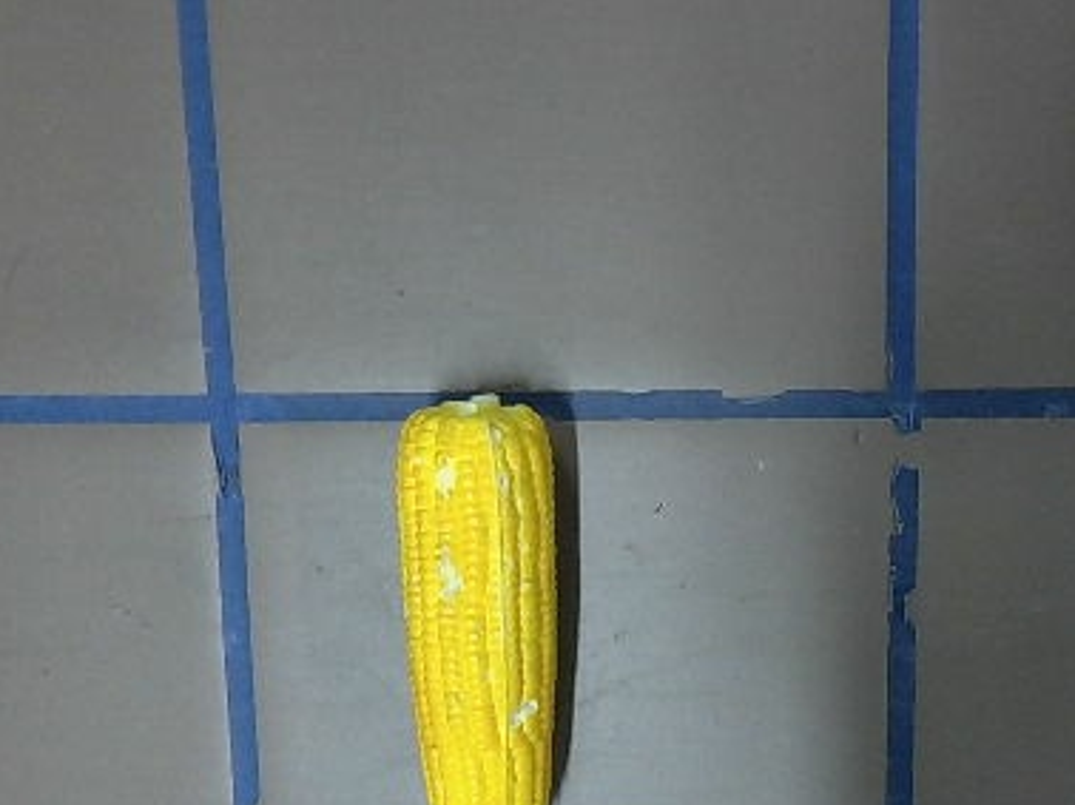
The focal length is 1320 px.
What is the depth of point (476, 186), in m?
0.45
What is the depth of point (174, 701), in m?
0.48
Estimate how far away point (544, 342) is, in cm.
45.8
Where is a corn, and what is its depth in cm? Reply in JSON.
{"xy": [476, 462], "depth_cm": 41.8}
